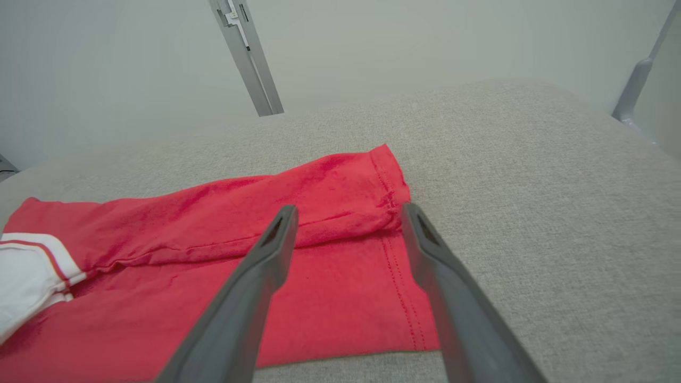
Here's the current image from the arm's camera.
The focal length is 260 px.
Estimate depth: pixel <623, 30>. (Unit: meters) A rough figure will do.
Roughly 0.57 meters from the viewpoint.
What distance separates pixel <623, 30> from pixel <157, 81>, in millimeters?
About 1175 millimeters, straight-line.
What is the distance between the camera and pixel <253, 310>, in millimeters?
I'd estimate 64 millimeters.
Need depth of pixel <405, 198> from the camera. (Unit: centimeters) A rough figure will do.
About 18 centimeters.
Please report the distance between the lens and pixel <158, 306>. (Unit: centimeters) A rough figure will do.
Close to 18 centimeters.
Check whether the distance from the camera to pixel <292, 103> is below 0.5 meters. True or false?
false
